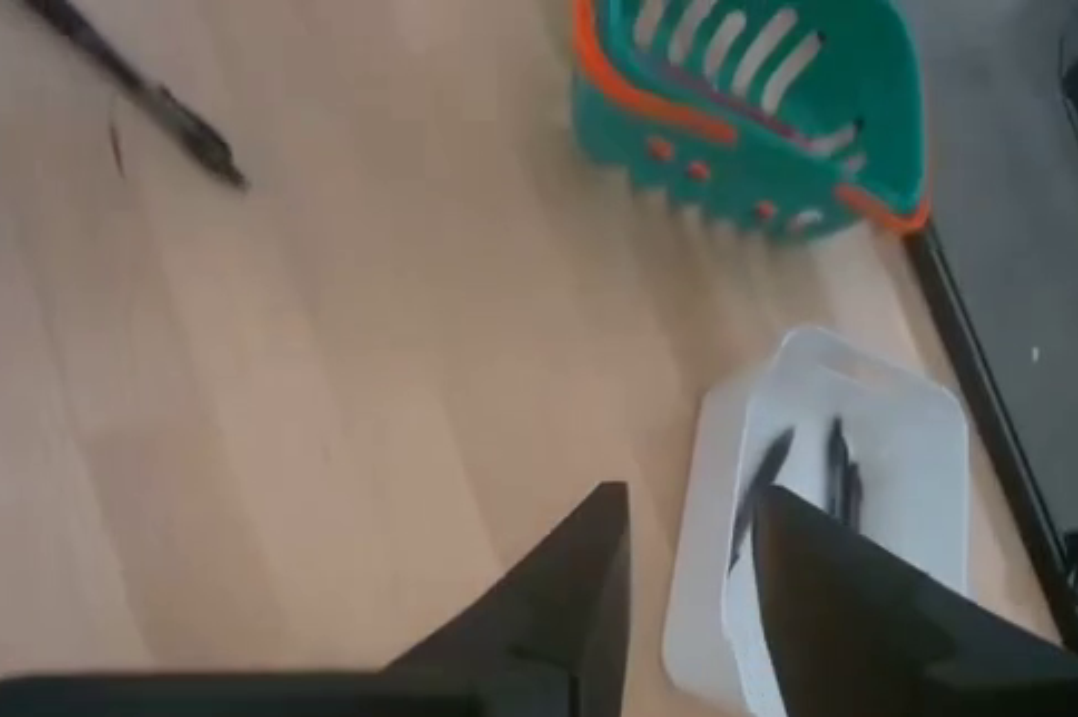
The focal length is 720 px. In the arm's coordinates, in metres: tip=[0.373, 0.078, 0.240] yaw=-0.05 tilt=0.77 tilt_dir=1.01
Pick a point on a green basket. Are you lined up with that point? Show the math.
Green basket: pixel (785, 159)
Spot straight below the gripper: (424, 582)
Offset right in the image ≈ 0.151 m
Offset up in the image ≈ 0.215 m
Image right, in the arm's axes = (cos(yaw), sin(yaw)) = (cos(-0.05), sin(-0.05)) = (0.999, -0.050)
Image up, in the arm's axes = (-sin(yaw), cos(yaw)) = (0.050, 0.999)
Move = offset right × image right + offset up × image up = 0.151 × (0.999, -0.050) + 0.215 × (0.050, 0.999) = (0.162, 0.207) m
Target = tip + move = (0.373, 0.078) + (0.162, 0.207) = (0.535, 0.285) m
Length of the move = √(0.162² + 0.207²) = 0.263 m
Lined up (within 0.02 m)? 0.263 ≥ 0.02, so no
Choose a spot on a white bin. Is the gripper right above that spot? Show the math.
White bin: pixel (820, 381)
Spot straight below the gripper: (424, 582)
Offset right in the image ≈ 0.217 m
Offset up in the image ≈ 0.120 m
Image right, in the arm's axes = (cos(yaw), sin(yaw)) = (cos(-0.05), sin(-0.05)) = (0.999, -0.050)
Image up, in the arm's axes = (-sin(yaw), cos(yaw)) = (0.050, 0.999)
Move = offset right × image right + offset up × image up = 0.217 × (0.999, -0.050) + 0.120 × (0.050, 0.999) = (0.223, 0.109) m
Target = tip + move = (0.373, 0.078) + (0.223, 0.109) = (0.596, 0.187) m
Length of the move = √(0.223² + 0.109²) = 0.248 m
Lined up (within 0.02 m)? 0.248 ≥ 0.02, so no
